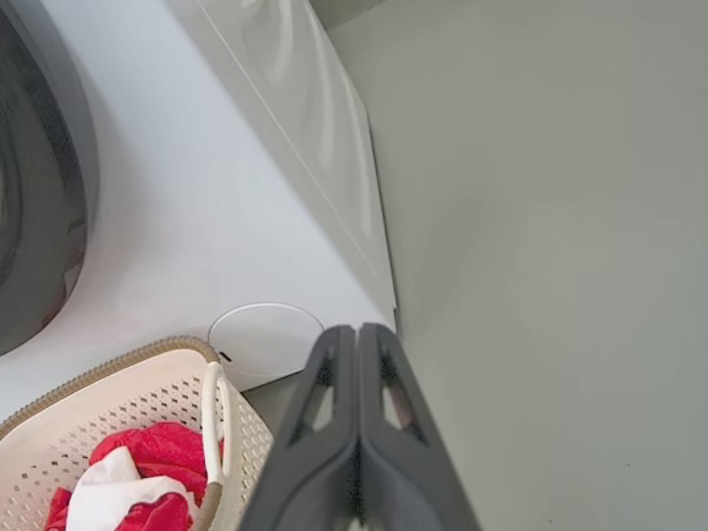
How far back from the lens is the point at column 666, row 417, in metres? 0.504 m.
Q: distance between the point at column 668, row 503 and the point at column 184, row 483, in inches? 15.7 in.
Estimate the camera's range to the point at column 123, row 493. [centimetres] 55.0 cm.
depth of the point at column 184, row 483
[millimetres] 580 mm.
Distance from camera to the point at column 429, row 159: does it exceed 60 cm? Yes.
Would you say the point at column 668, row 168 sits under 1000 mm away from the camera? Yes.
